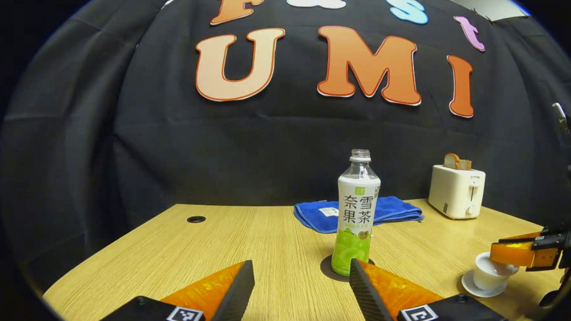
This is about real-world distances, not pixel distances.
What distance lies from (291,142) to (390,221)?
0.410 m

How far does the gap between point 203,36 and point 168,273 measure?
2.824 feet

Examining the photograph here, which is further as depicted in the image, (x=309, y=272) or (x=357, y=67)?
(x=357, y=67)

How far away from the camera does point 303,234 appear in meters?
0.462

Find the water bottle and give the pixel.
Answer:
(356,213)

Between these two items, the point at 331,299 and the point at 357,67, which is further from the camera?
the point at 357,67

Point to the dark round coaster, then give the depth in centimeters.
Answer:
(328,269), 30.4 centimeters

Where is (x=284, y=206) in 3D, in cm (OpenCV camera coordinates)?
(-0.3, 17.7, 68.4)

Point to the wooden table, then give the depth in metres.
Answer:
(249,242), 0.414 metres

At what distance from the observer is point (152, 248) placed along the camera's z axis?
1.122 ft

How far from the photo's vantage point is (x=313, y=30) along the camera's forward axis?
58.1cm

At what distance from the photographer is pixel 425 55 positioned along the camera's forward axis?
22.14 inches

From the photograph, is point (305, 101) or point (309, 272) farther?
point (305, 101)

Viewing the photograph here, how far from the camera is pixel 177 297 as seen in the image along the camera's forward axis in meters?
0.079

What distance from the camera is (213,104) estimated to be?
2.093ft

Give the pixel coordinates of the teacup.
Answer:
(489, 270)

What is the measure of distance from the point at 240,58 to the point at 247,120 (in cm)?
25.8

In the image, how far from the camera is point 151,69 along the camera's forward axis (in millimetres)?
611

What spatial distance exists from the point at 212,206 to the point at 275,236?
325mm

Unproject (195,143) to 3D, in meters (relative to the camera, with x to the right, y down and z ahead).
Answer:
(-0.310, -0.071, 0.655)

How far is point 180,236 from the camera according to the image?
422 mm
